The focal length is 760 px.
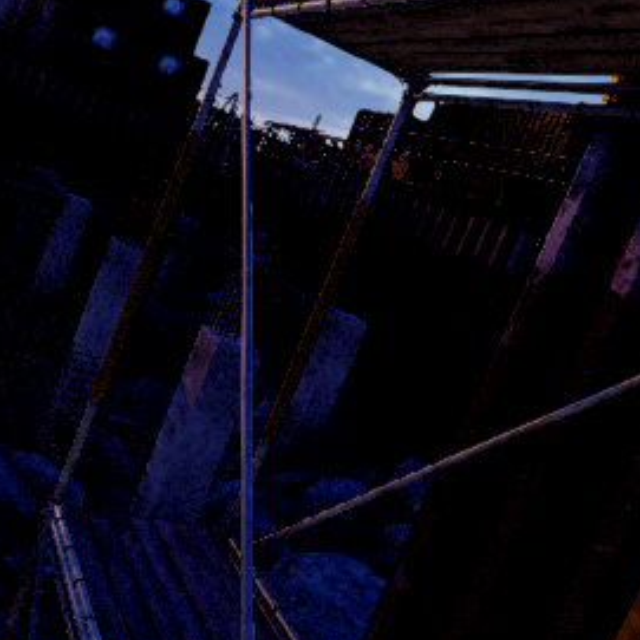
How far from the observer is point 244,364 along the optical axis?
3.61 metres

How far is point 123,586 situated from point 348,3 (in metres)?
3.87

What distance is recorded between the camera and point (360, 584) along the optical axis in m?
9.84

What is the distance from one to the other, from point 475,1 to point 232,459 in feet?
46.9

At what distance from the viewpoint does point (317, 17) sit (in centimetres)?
499

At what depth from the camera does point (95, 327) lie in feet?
43.4

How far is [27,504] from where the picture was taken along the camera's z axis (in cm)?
1099

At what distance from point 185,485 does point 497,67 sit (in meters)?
6.30

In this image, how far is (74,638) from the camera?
4.56 metres

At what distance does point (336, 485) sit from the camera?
14.3 m

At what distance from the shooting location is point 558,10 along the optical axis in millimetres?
3523

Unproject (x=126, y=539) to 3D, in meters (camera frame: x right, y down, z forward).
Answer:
(-1.48, 1.63, 5.61)

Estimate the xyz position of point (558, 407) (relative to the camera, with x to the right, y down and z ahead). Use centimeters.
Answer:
(117, 43, 432)

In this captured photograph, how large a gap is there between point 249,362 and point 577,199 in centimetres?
215

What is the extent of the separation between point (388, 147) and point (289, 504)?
8585 mm

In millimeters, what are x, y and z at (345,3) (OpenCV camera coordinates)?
(106, -1608, 3812)

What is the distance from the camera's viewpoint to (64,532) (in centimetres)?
517
